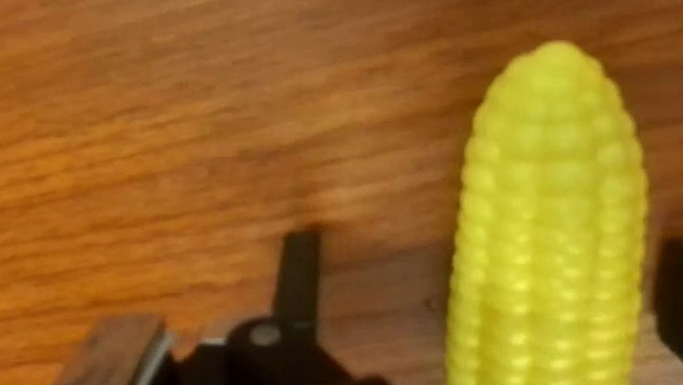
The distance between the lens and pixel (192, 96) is 16 centimeters.
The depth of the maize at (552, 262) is 14 centimeters.
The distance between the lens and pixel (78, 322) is 19 centimeters.
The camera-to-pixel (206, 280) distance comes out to 18 centimeters.
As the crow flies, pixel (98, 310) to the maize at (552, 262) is 10 centimeters.
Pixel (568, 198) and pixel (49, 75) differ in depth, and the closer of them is pixel (568, 198).
